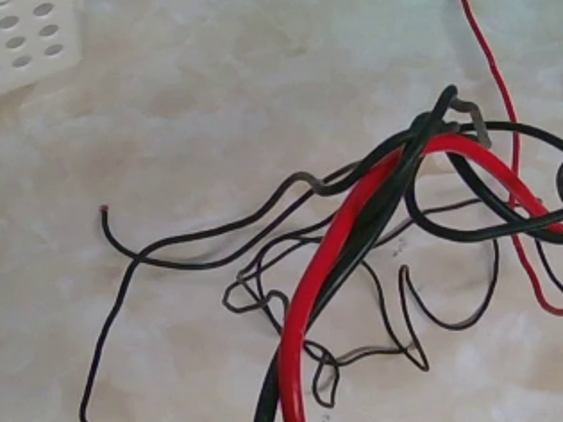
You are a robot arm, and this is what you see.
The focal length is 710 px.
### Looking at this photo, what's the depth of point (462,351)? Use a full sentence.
Along the camera's viewing axis, point (462,351) is 12.1 inches out.

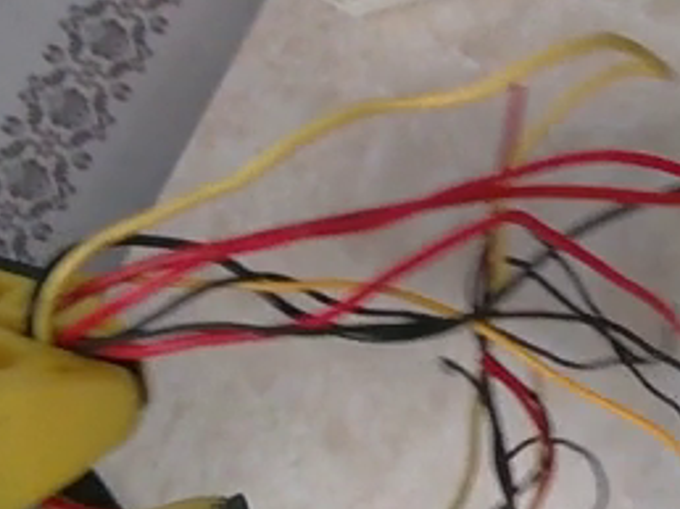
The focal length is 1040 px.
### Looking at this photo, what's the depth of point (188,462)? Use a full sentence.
Along the camera's viewing axis, point (188,462) is 23.4 inches out.

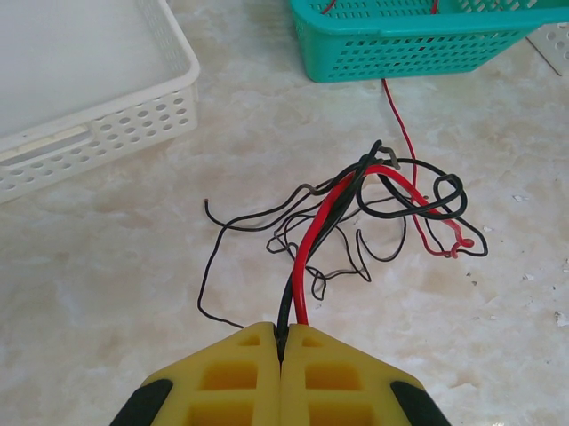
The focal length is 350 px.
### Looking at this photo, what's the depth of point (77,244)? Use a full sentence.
Along the camera's viewing axis, point (77,244) is 11.3 inches out.

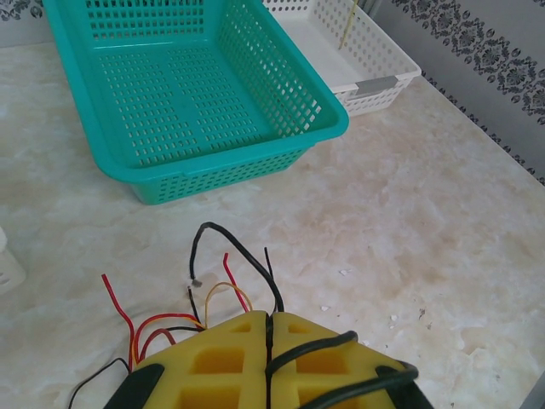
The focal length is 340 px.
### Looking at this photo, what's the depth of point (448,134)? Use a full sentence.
Along the camera's viewing axis, point (448,134) is 22.9 inches out.

